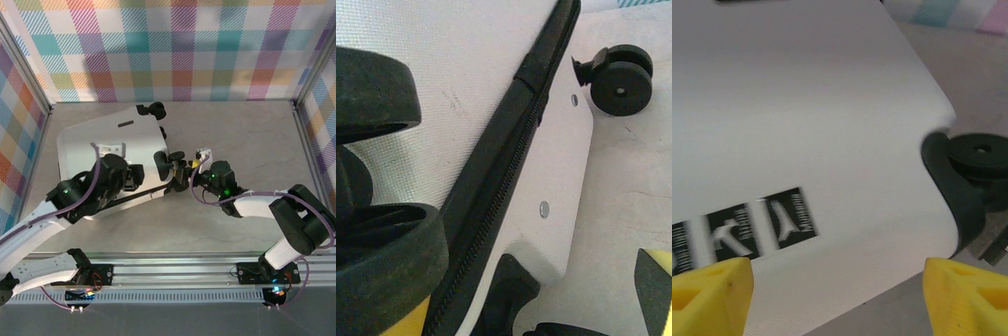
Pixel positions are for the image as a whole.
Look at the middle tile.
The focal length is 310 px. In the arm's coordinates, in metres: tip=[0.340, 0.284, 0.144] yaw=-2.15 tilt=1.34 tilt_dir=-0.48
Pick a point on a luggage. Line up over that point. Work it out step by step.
Luggage: at (439, 42)
Spot straight below the gripper: (533, 265)
Error right in the image ≈ -0.021 m
Error up in the image ≈ 0.084 m
Image right, in the arm's axes = (cos(yaw), sin(yaw)) = (cos(-2.15), sin(-2.15)) = (-0.547, -0.837)
Image up, in the arm's axes = (-sin(yaw), cos(yaw)) = (0.837, -0.547)
Move = error right × image right + error up × image up = -0.021 × (-0.547, -0.837) + 0.084 × (0.837, -0.547) = (0.082, -0.028) m
Target = tip + move = (0.340, 0.284) + (0.082, -0.028) = (0.422, 0.256) m
Length of the move = √(0.082² + (-0.028)²) = 0.087 m
Lined up to begin with (within 0.02 m)? 0.087 ≥ 0.02, so no
